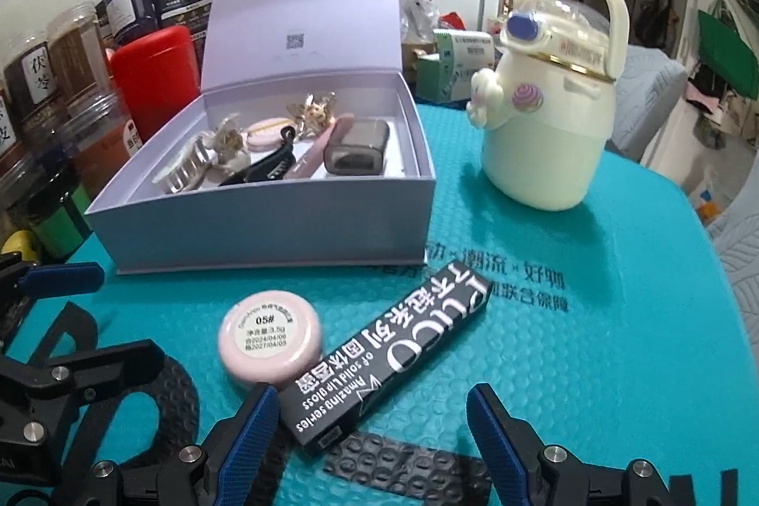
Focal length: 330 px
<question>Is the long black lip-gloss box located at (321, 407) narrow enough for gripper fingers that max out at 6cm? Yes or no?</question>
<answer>Yes</answer>
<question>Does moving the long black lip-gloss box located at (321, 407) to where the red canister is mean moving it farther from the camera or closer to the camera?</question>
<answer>farther</answer>
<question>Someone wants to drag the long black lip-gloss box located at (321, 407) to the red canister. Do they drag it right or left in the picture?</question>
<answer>left</answer>
